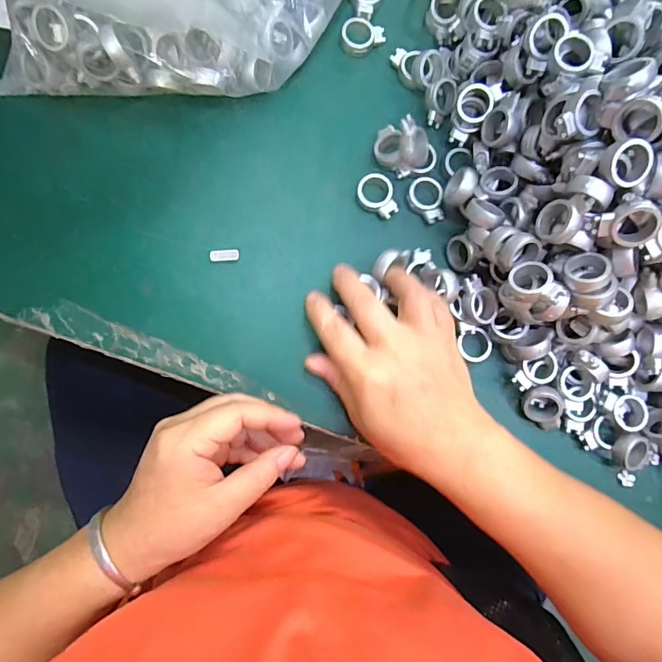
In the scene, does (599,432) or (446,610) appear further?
(599,432)

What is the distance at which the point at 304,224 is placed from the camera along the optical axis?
323 millimetres

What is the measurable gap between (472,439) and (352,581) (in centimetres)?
11.6

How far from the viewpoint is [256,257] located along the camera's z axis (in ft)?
1.04

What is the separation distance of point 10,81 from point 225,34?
15.4 cm

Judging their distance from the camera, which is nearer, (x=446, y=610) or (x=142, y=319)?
(x=446, y=610)

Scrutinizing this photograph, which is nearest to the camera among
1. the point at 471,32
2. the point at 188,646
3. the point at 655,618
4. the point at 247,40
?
the point at 188,646

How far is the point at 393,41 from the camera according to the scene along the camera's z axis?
0.34 meters

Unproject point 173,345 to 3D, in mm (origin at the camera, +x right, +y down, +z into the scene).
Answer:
(-110, 10, 305)

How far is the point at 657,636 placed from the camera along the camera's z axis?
223 mm

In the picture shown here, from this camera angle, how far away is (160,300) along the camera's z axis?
0.31 metres

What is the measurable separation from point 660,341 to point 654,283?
0.04m

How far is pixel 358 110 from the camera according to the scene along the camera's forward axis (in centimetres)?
33.7

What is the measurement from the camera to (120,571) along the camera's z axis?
23.6cm

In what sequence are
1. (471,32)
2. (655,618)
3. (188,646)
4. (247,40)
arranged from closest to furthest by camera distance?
1. (188,646)
2. (655,618)
3. (247,40)
4. (471,32)

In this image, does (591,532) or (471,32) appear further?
(471,32)

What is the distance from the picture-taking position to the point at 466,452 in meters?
0.26

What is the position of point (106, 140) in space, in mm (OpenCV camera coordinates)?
(-164, -139, 319)

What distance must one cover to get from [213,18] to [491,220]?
21.8 cm

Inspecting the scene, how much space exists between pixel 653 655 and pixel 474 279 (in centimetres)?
22.5

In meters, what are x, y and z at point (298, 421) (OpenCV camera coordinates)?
(-0.021, 0.058, 0.277)

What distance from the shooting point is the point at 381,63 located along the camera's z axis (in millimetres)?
340

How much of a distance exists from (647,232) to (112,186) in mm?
353
